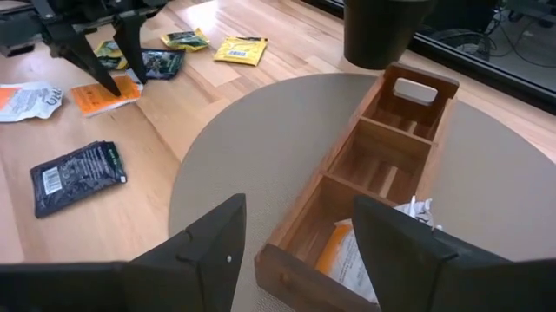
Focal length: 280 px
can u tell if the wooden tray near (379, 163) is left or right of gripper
Aligning the TCP with the wooden tray requires a shift to the right.
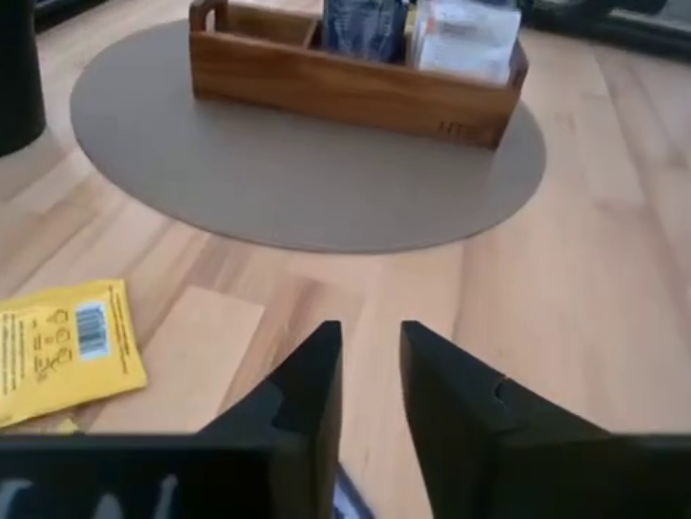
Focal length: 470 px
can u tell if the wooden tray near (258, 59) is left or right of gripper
Aligning the TCP with the wooden tray requires a shift to the left.
